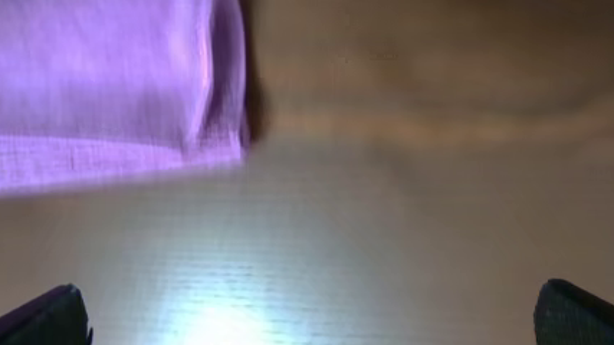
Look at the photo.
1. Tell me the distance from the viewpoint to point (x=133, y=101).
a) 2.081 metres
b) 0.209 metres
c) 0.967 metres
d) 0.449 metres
b
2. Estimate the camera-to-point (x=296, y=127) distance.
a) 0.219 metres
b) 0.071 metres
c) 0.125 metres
a
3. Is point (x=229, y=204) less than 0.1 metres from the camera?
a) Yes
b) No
b
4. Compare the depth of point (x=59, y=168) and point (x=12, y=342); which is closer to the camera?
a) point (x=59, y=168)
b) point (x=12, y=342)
b
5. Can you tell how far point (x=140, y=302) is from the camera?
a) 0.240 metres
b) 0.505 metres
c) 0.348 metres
a
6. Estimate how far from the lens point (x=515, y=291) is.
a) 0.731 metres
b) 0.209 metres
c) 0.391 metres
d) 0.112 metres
b
